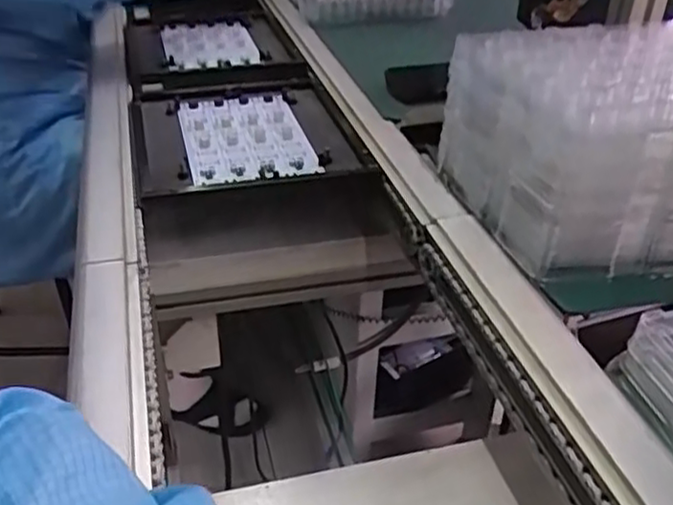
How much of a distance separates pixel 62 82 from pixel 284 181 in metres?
0.525

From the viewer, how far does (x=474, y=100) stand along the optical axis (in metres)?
0.622

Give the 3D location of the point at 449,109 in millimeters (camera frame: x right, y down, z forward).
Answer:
(109, -138, 678)

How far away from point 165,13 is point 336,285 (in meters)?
0.520

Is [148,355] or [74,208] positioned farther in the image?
[74,208]

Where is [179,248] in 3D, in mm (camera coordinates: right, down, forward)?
(-168, -4, 745)

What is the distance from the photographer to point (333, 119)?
0.798 m

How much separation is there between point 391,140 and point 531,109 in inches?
10.49

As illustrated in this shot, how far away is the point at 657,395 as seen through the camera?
42.8 centimetres

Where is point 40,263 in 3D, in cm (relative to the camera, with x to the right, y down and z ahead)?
(-48.9, 1.9, 114.2)

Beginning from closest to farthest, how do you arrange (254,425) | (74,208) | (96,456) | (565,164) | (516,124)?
(96,456) → (565,164) → (516,124) → (74,208) → (254,425)

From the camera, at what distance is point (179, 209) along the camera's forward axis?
0.672m

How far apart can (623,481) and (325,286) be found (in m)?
0.479

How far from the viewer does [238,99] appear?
0.843 m

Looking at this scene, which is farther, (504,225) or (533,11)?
(533,11)

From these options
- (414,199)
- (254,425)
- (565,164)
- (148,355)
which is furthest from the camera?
(254,425)

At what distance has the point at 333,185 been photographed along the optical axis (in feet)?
2.237

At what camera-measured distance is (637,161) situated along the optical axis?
0.502m

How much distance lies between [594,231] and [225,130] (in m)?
0.421

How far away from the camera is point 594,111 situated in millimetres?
504

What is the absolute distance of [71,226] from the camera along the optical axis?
1.092m

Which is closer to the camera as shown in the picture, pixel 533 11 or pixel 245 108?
pixel 245 108

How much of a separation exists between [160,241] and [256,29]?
63.4cm
